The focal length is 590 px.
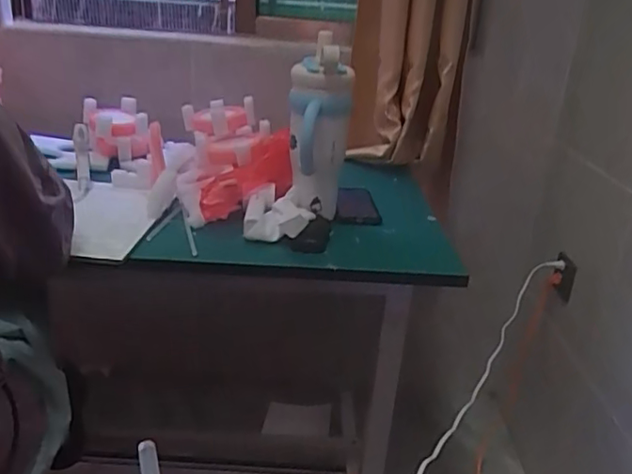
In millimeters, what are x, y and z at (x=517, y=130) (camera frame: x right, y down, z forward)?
(497, -263, 1459)

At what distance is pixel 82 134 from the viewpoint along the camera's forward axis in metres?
1.06

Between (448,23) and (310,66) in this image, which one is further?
(448,23)

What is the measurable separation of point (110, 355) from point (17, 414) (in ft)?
3.17

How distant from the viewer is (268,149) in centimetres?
102.4

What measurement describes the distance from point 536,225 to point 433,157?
393 mm

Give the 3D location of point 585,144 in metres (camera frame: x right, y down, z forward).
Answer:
(0.676, -0.232, 1.487)

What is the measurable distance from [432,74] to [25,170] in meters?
0.82

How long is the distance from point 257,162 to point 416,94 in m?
0.42

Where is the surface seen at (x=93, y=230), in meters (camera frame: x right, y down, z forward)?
(-0.422, -0.012, 1.114)

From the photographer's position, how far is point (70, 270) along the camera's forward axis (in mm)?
836

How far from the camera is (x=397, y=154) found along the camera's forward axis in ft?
4.26

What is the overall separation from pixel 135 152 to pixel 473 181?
0.82 meters

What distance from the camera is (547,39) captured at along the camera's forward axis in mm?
1334

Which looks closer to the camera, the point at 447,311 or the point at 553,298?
the point at 553,298

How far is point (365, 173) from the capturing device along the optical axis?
50.73 inches

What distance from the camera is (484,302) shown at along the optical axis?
5.494 feet

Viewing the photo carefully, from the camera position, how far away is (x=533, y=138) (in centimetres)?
148.7

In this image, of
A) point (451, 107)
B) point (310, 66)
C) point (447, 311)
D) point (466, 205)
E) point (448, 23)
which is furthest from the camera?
point (447, 311)

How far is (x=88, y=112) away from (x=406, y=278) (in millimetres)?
753

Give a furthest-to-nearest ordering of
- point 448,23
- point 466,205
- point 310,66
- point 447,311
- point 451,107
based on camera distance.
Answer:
point 447,311 → point 466,205 → point 451,107 → point 448,23 → point 310,66

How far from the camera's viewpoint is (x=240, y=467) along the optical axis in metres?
1.43

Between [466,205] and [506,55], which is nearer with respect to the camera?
[506,55]
